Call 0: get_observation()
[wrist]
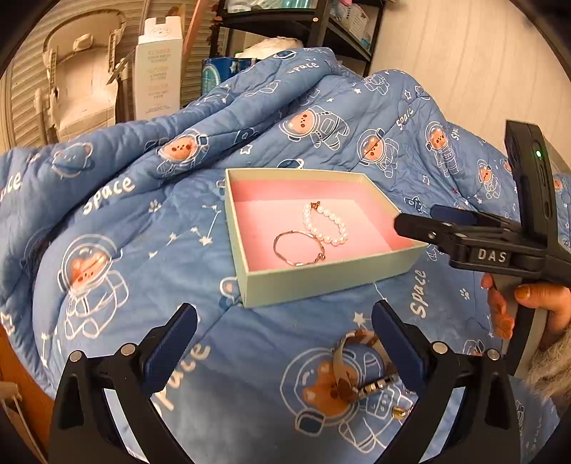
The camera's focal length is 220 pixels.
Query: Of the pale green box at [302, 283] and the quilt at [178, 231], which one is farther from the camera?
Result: the quilt
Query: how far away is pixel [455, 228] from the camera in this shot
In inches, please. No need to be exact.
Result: 4 inches
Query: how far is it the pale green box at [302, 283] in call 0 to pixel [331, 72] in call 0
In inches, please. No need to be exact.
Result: 18 inches
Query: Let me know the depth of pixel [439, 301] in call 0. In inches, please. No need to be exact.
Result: 8 inches
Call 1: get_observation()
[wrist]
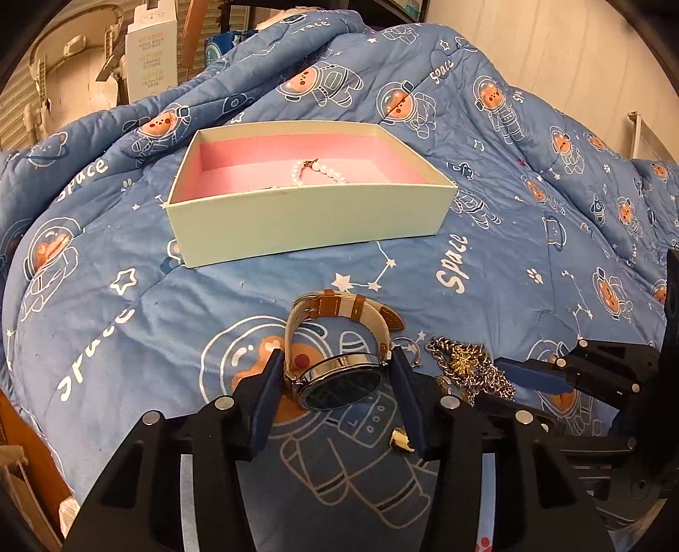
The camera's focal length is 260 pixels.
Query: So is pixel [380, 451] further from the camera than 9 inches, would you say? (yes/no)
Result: no
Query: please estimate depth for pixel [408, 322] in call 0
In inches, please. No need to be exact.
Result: 7 inches
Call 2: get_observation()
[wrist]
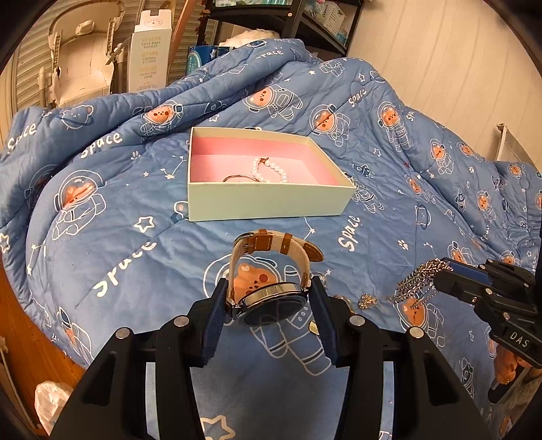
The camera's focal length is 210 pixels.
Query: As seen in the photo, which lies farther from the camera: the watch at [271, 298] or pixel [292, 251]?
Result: pixel [292, 251]
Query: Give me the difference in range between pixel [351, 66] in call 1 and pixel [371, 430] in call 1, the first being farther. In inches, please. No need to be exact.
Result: 6 inches
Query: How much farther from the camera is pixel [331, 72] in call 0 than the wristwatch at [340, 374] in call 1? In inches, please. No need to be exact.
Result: 11 inches
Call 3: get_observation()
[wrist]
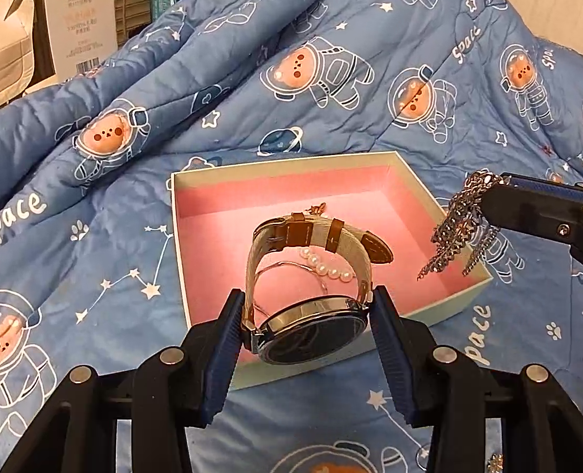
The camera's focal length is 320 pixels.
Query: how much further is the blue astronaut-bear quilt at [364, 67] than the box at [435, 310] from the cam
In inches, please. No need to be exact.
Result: 4 inches
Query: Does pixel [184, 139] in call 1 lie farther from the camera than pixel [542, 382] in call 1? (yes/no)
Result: yes
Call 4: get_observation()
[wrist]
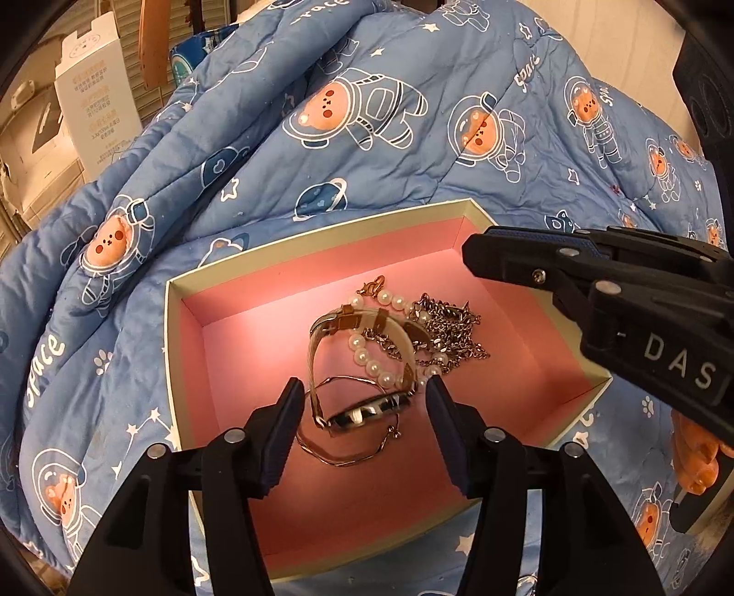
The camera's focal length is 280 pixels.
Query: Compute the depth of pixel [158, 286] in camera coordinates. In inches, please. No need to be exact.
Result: 7 inches
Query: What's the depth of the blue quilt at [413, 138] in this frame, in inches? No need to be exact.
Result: 8 inches
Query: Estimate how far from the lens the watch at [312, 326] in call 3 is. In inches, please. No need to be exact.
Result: 4 inches
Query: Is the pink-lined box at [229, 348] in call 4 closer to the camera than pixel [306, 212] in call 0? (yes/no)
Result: yes
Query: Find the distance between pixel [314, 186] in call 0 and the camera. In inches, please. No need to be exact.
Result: 12 inches
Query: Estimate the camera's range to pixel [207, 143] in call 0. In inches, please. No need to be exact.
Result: 11 inches
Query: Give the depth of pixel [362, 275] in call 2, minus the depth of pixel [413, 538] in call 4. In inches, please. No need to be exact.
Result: 6 inches
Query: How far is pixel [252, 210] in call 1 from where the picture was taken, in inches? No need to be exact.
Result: 5 inches
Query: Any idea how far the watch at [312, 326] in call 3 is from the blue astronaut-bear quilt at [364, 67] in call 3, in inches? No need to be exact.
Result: 12 inches
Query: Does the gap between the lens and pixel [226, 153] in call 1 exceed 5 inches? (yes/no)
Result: yes
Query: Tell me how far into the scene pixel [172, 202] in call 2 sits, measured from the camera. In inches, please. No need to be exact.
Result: 9 inches
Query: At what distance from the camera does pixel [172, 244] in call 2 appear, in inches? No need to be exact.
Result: 7 inches
